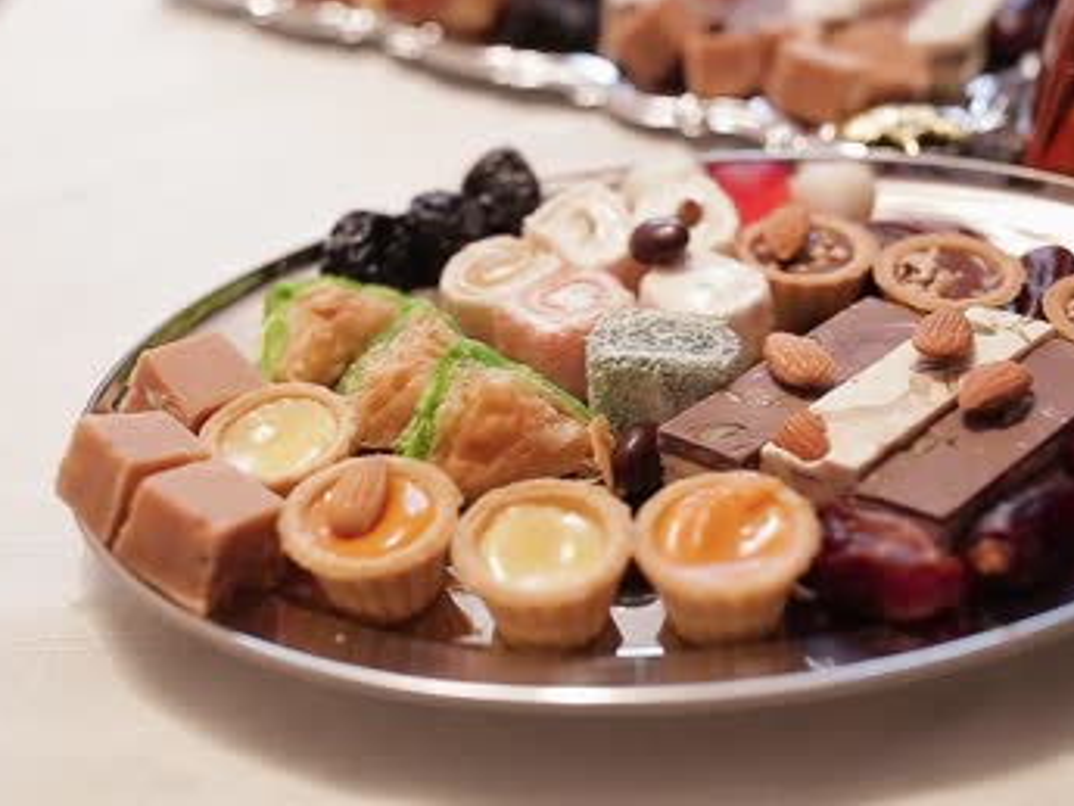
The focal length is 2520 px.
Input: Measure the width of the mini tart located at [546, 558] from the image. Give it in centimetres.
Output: 4.0 centimetres.
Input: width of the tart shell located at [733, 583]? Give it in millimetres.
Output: 38 millimetres.
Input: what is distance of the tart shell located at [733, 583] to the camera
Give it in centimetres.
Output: 55.6 centimetres.
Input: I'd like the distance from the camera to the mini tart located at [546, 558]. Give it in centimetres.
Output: 57.8 centimetres.
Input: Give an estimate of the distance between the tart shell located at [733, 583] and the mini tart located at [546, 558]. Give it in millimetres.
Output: 47 millimetres.
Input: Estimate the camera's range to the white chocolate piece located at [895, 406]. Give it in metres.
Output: 0.606 metres.
